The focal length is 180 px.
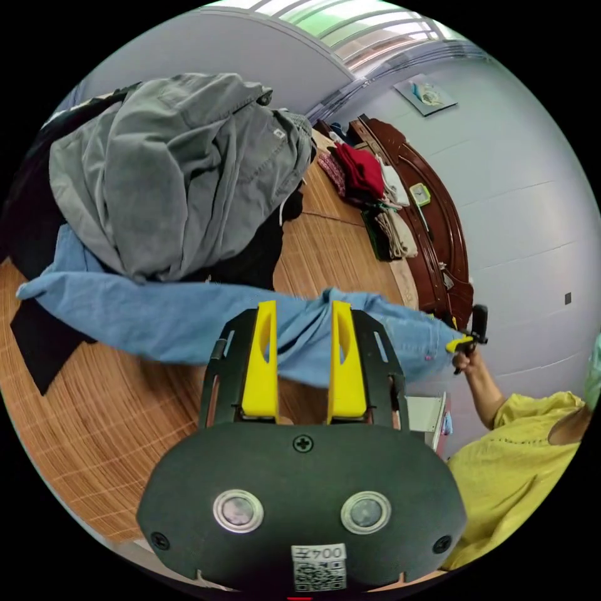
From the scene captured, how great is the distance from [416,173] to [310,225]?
1.29m

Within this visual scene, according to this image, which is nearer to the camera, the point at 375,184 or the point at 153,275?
the point at 153,275

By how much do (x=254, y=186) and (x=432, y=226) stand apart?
4.799 feet

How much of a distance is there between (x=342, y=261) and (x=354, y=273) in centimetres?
9.6

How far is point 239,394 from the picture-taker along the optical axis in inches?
2.57

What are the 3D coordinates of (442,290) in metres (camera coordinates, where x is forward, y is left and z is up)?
(1.120, -1.075, 0.129)

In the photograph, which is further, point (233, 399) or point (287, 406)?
point (287, 406)

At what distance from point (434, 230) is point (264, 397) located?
1.65 metres

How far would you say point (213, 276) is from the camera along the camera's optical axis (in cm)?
31.4

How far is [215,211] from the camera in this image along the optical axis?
0.24 metres

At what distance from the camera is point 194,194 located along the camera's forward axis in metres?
0.21

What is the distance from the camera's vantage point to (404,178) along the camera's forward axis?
3.677 ft

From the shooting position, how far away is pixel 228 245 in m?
0.30

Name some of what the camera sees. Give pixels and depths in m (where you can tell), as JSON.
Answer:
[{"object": "dark wooden headboard", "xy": [438, 250], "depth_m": 1.154}, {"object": "woven mat", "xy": [94, 426]}, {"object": "light blue jeans", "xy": [156, 313]}]

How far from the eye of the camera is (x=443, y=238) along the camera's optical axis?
3.607 feet

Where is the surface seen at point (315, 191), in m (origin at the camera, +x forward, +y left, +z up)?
(0.694, -0.051, 0.512)

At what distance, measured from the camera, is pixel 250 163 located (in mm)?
275

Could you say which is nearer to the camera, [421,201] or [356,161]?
[356,161]
